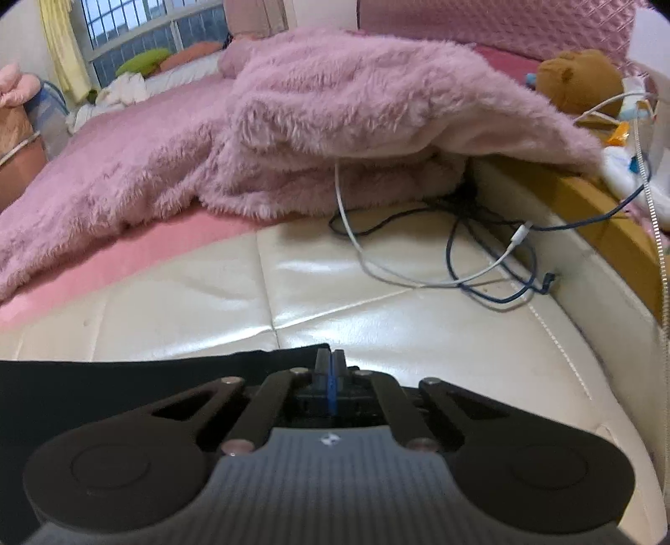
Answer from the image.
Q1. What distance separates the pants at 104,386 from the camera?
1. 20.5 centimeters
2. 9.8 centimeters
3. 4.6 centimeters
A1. 1. 20.5 centimeters

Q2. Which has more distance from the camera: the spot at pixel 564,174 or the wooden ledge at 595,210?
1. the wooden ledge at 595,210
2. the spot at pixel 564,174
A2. 2. the spot at pixel 564,174

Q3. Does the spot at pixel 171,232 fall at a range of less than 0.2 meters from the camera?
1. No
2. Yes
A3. 1. No

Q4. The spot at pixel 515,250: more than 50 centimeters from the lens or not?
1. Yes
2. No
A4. 2. No

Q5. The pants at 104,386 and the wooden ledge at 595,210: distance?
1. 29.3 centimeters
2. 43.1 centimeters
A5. 2. 43.1 centimeters

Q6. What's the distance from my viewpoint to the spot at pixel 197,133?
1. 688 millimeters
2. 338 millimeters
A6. 2. 338 millimeters

